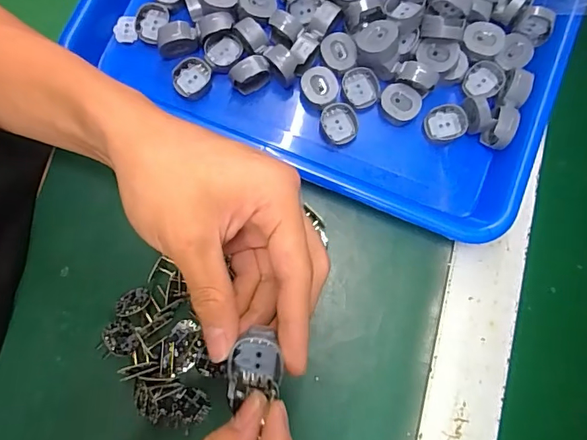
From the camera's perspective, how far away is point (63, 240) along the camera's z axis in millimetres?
319

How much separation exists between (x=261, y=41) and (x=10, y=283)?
9.56 inches

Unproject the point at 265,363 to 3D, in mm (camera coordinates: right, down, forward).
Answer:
(-13, 66, 212)

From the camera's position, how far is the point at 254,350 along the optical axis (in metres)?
0.21

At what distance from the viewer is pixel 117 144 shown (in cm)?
20.6

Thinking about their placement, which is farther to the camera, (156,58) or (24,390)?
(156,58)

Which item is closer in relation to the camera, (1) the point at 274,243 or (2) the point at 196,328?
(1) the point at 274,243

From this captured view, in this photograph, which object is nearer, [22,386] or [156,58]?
[22,386]

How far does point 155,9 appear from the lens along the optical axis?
0.33m

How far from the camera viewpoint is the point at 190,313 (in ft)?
1.03

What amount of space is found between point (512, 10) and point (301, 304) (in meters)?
0.26

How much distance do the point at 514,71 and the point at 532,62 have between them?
1.6 centimetres

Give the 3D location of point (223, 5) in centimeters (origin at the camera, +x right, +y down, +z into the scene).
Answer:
(-4.9, -15.1, 31.3)

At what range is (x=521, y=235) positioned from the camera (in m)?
0.33

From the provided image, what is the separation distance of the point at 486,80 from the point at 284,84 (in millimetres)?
145

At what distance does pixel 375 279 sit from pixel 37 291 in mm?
235

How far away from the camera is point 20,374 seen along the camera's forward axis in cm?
30.3

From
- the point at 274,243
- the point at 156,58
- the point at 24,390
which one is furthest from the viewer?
the point at 156,58

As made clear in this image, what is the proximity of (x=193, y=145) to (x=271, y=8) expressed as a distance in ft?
0.59

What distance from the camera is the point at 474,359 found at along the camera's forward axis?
0.31 metres

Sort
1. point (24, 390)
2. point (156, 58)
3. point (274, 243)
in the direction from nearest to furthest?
point (274, 243)
point (24, 390)
point (156, 58)

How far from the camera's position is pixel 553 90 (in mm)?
316

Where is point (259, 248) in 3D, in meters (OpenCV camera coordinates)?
(-0.018, 0.015, 0.239)
